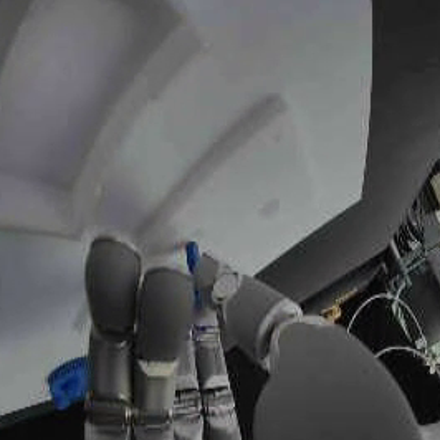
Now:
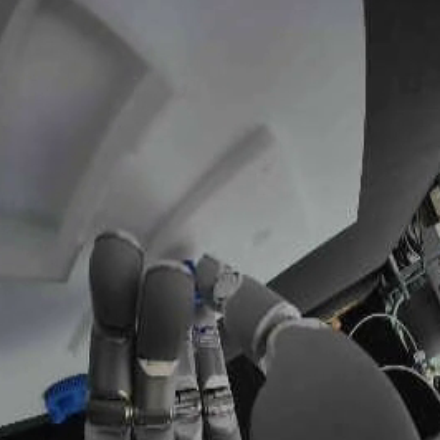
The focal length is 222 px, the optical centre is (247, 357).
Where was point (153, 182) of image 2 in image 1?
[167, 146]
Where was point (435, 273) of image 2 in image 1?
[437, 260]
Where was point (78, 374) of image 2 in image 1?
[83, 356]
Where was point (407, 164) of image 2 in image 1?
[410, 143]
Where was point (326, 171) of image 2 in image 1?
[333, 145]
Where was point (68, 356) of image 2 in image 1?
[74, 335]
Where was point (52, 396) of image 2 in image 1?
[56, 379]
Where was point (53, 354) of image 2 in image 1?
[58, 333]
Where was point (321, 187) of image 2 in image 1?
[328, 162]
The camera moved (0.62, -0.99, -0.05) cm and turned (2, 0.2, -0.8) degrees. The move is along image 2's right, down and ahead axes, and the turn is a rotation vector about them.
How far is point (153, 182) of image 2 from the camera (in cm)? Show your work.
Same point in image 1: (167, 146)
Lens distortion: too large to triangulate
Depth by eye ~ 7.2 cm
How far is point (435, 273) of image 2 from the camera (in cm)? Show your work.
Same point in image 1: (437, 260)
Lens distortion: too large to triangulate
Depth by eye ~ 84.2 cm
